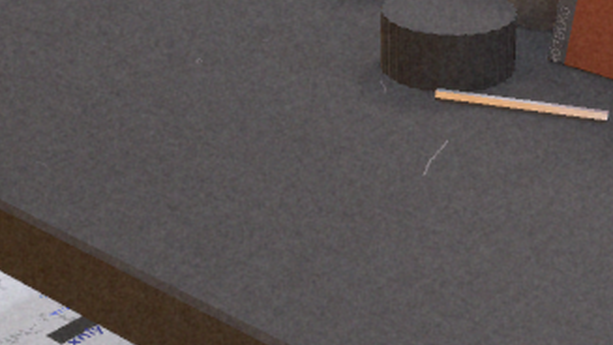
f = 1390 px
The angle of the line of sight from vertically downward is 63°.
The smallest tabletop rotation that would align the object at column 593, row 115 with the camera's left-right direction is 20°.
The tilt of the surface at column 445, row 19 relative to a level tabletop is 0°.
